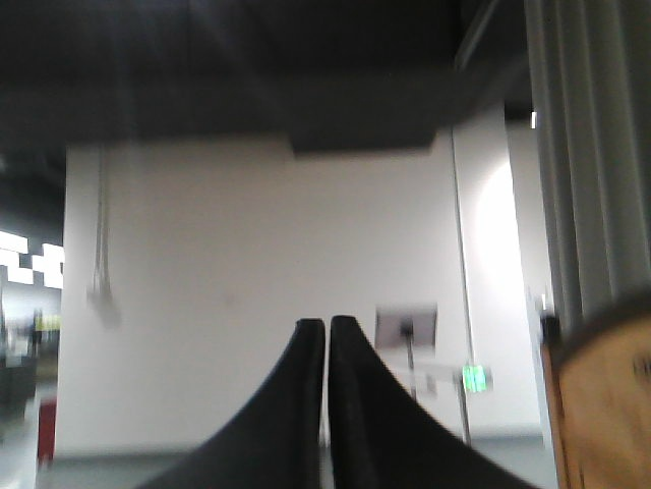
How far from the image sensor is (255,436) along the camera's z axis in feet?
0.198

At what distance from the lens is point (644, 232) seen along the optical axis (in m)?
1.310

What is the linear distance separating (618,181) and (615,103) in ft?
0.706

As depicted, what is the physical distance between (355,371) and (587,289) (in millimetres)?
1734

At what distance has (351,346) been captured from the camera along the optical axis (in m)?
0.072

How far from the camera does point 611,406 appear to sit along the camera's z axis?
1.182 meters

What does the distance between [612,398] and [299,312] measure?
207.8cm

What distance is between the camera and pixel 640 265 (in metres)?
1.327

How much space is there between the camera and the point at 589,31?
147.7cm

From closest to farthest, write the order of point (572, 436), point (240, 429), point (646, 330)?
point (240, 429)
point (646, 330)
point (572, 436)

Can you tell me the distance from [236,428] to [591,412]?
57.65 inches

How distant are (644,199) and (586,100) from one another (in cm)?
39.8

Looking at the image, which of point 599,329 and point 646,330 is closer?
point 646,330

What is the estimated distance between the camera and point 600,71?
144.4 centimetres

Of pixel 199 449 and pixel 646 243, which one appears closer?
pixel 199 449

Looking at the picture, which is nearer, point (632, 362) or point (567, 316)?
point (632, 362)

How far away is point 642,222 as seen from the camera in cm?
130.6

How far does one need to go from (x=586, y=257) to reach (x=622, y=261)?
17.1 centimetres

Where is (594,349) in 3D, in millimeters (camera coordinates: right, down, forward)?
(662, 293, 1247)

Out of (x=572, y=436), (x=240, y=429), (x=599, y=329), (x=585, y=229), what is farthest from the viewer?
(x=585, y=229)

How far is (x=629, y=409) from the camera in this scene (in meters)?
1.110

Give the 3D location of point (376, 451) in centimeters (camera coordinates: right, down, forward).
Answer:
(0.6, 2.7, 6.1)

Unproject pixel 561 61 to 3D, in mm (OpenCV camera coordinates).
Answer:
(763, -542, 1630)
